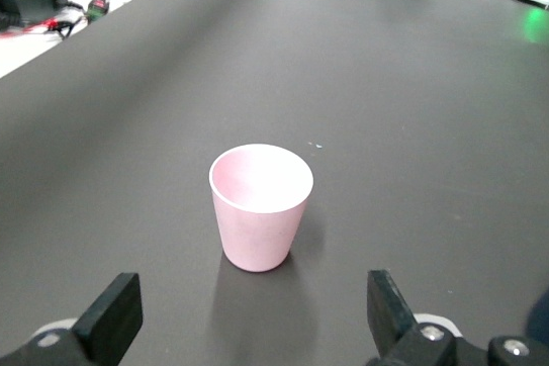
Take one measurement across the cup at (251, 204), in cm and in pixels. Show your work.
True span: about 9.8 cm
Endpoints: (231, 260), (273, 145)
Apparent span = sqrt((273 - 231)^2 + (260 - 145)^2) = 122 px
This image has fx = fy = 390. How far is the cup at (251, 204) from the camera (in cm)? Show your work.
Distance = focal length * true span / apparent span = 390 * 9.8 / 122 = 31.3 cm
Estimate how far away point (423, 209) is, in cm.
39.3
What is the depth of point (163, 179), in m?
0.396
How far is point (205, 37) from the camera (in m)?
0.695
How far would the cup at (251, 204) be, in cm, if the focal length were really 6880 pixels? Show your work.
Distance = focal length * true span / apparent span = 6880 * 9.8 / 122 = 552.7 cm
